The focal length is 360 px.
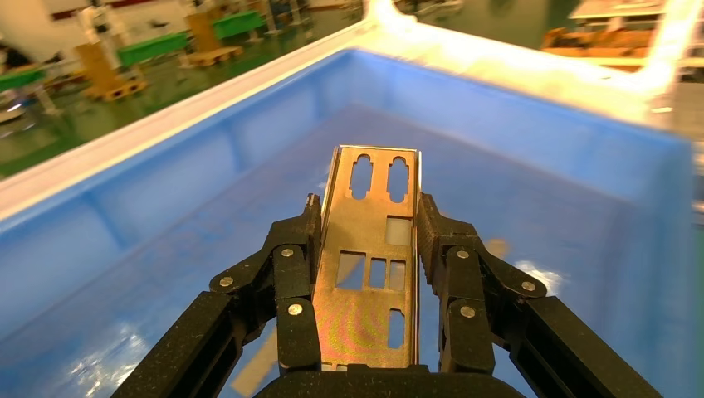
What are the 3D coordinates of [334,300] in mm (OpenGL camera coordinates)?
(-8, -40, -148)

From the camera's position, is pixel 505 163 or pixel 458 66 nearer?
pixel 505 163

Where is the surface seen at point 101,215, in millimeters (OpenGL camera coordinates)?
(-199, -10, -284)

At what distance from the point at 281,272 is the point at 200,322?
0.026m

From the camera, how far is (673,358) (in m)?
0.187

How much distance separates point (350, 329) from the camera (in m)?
0.141

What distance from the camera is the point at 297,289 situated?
0.101 m

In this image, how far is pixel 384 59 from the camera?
419mm

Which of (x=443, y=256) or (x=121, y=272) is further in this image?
(x=121, y=272)

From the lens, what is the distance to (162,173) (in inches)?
12.18

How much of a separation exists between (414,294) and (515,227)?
20.4 centimetres

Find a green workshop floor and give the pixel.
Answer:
(165, 80)

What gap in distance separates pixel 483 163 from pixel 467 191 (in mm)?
53

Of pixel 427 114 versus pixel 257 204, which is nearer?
pixel 257 204

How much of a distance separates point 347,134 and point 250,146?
115 mm

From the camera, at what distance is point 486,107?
0.378 metres

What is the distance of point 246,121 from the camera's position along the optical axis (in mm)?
358

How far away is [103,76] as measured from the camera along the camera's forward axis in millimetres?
2764
